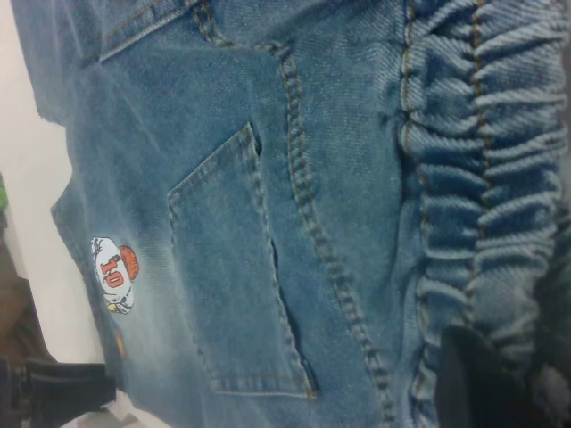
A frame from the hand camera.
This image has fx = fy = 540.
[request] Quick one: pixel (28, 230) or pixel (76, 328), which is farther out from the camera?
[reply] pixel (28, 230)
[request] Depth estimate for pixel (78, 344), please. (Unit: centimetres) Leave out the unit.
[reply] 65.3
[request] From the camera, how far is pixel (62, 317) (centimetres)? Leave out the unit.
[reply] 70.1
[request] What's the distance to pixel (69, 328) from the camera position (centimetres)? Leave out the unit.
[reply] 67.7
